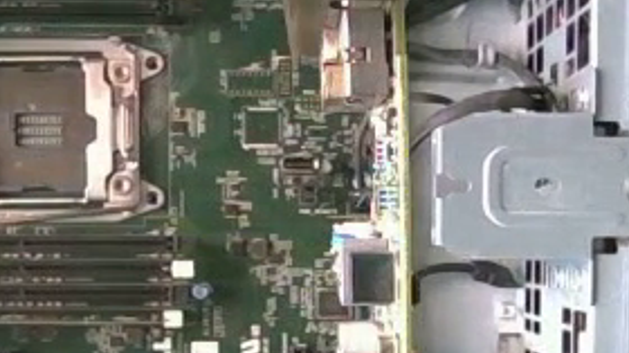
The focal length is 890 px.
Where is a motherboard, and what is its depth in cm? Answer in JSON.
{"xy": [32, 196], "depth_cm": 36.5}
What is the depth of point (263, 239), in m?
0.372
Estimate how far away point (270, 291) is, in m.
0.374
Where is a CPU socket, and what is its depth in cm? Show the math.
Pixel: (37, 113)
Edge pixels: (39, 39), (39, 216)
Apparent size = 216 - 39 = 177 px
True size ~ 7.3 cm
Depth = focal length * true size / apparent size = 890 * 7.3 / 177 = 36.7 cm
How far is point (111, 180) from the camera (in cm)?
36.5
